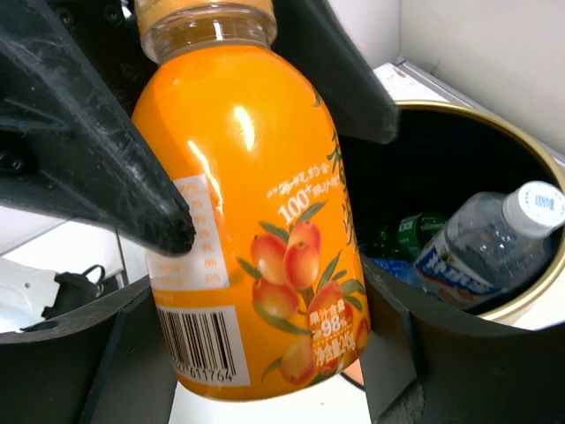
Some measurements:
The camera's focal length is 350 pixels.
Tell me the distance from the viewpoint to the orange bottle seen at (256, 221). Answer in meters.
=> 0.084
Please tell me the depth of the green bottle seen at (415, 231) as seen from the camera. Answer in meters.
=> 0.405
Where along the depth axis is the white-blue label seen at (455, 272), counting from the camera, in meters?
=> 0.263
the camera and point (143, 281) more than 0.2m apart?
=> no
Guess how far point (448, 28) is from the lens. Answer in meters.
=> 0.678
